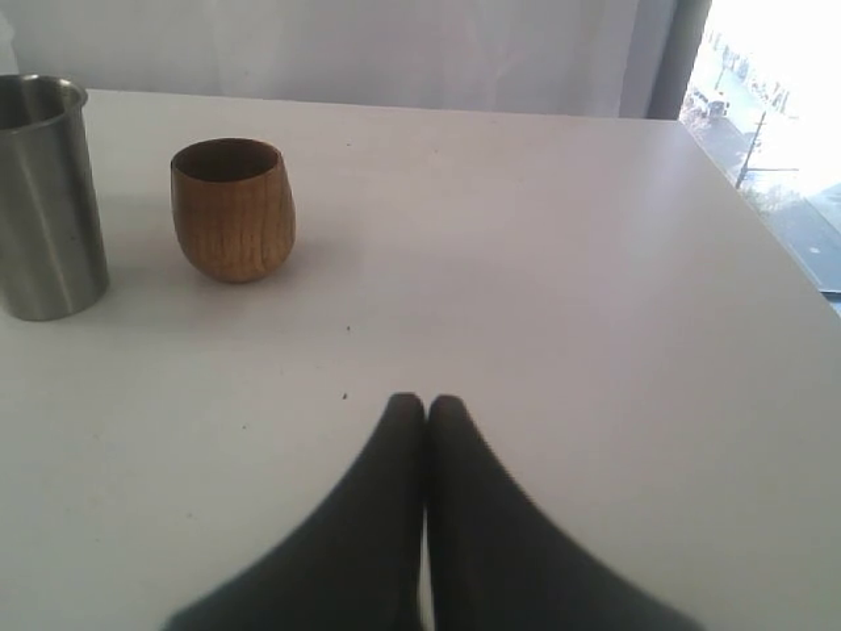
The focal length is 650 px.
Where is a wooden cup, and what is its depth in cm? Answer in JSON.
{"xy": [231, 193], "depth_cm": 41.4}
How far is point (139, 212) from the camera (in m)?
0.527
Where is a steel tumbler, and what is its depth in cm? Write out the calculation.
Location: (54, 270)
Endpoints: (54, 78), (54, 318)
Span in the image = 318 - 78 = 240 px
True span ≈ 14.6 cm
Distance from the camera = focal length · true span / span in the image = 650 · 14.6 / 240 = 39.5 cm
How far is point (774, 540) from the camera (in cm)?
30.8
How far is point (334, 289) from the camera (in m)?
0.455
